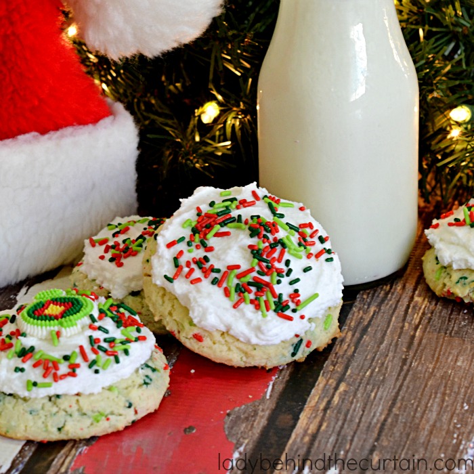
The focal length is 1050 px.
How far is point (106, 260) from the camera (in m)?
0.404
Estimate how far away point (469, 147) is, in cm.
44.6
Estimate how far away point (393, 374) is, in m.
0.375
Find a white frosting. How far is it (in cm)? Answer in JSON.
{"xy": [240, 253], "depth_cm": 37.8}
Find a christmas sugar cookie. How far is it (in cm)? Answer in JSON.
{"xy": [245, 278], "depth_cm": 37.0}
